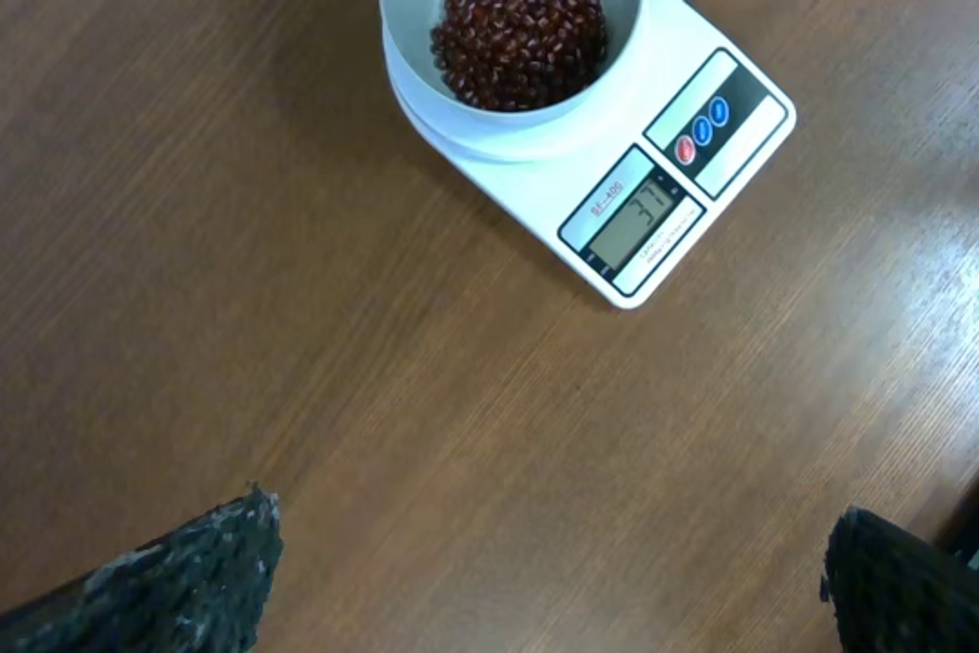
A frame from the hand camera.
The Euclidean distance from the gripper fingertips to the scale at (680, 173) is 0.272 m.
